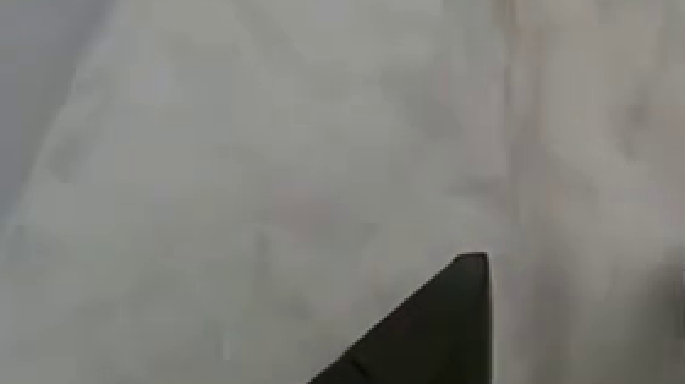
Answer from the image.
**What is the distance between the camera and the surface at [527, 243]? Reply in plain English.**
The camera sees the surface at [527, 243] at a depth of 12.7 cm.

**Please report the distance between the lens and the surface at [573, 258]. Reply in plain English.**
Looking through the camera, the surface at [573, 258] is about 12.4 cm away.

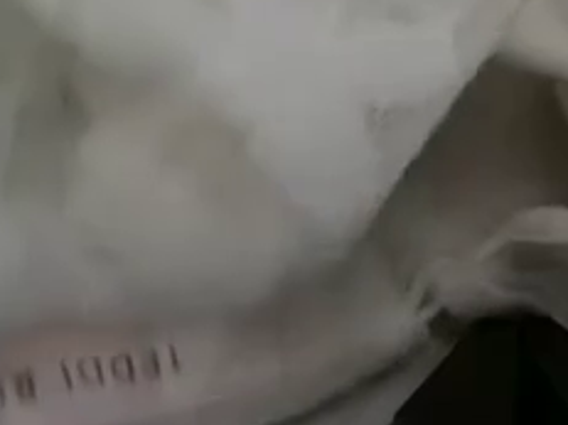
**What is the distance between the camera and the surface at [111, 232]? Reply in plain English.**
The camera sees the surface at [111, 232] at a depth of 10.0 cm.

**Please report the distance between the lens and the surface at [92, 40]. Reply in plain English.**
Looking through the camera, the surface at [92, 40] is about 10.4 cm away.

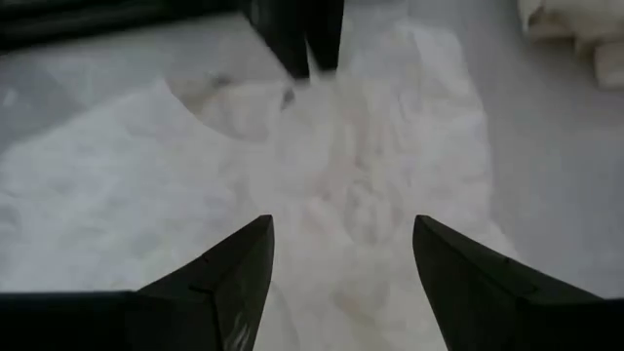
**What is the distance between the camera and the surface at [209, 133]? Reply in plain English.**
The camera sees the surface at [209, 133] at a depth of 24.4 cm.

**Please report the distance between the lens and the surface at [152, 92]. Reply in plain English.**
Looking through the camera, the surface at [152, 92] is about 25.7 cm away.

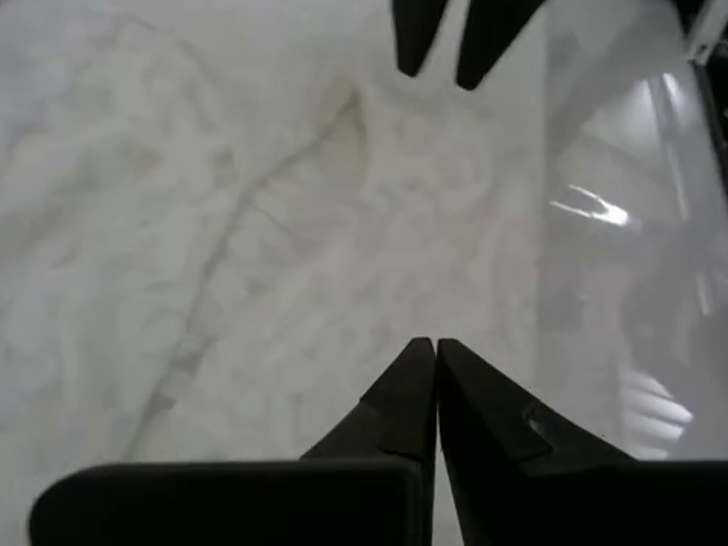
**What is the distance between the camera and the surface at [137, 213]? Reply in plain English.**
The camera sees the surface at [137, 213] at a depth of 17.7 cm.

**Please report the distance between the lens and the surface at [235, 243]. Reply in plain English.**
Looking through the camera, the surface at [235, 243] is about 19.1 cm away.

